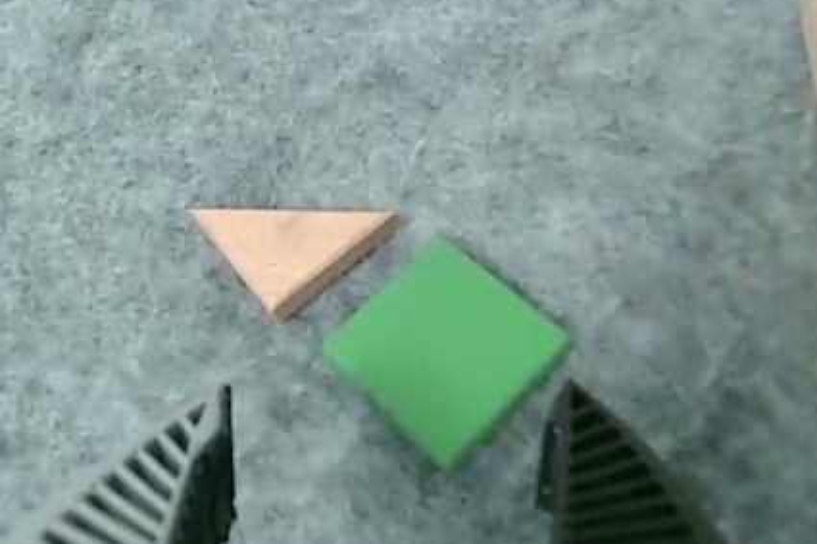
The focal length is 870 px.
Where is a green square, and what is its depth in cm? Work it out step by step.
Pixel: (448, 350)
Edge pixels: (387, 285), (512, 410)
Apparent span = sqrt((512 - 387)^2 + (410 - 285)^2) = 177 px
Real span: about 3.4 cm
Distance from the camera = focal length * real span / apparent span = 870 * 3.4 / 177 = 16.7 cm
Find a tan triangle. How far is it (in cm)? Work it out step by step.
Pixel: (289, 250)
Edge pixels: (295, 312), (297, 210)
Apparent span = sqrt((297 - 295)^2 + (312 - 210)^2) = 102 px
Real span: about 2.3 cm
Distance from the camera = focal length * real span / apparent span = 870 * 2.3 / 102 = 19.6 cm
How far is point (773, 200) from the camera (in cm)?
16.6
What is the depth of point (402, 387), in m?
0.165
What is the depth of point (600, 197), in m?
0.178
